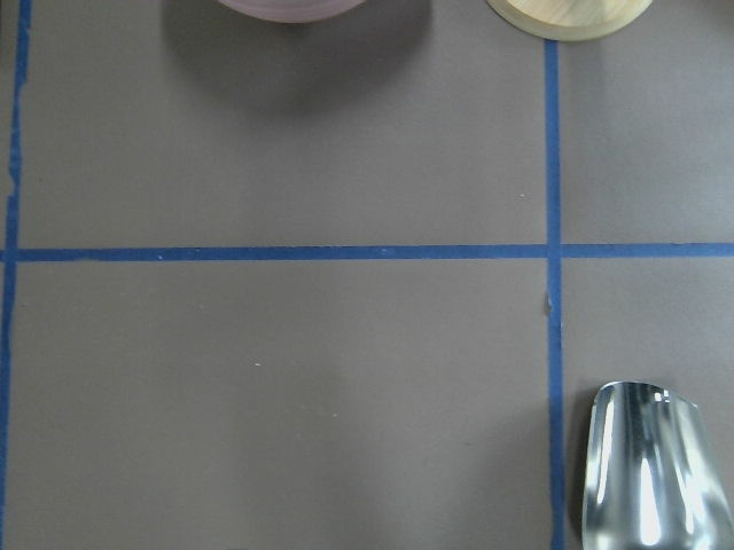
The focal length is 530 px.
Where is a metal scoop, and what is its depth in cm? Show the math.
Location: (654, 495)
Endpoints: (587, 465), (715, 465)
Apparent size = 715 − 587 = 128 px
True size ≈ 8.7 cm
Depth = focal length × true size ÷ apparent size = 530 × 8.7 ÷ 128 = 36.0 cm
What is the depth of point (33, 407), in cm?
39.9
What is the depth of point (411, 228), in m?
0.398
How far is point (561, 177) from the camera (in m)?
0.395
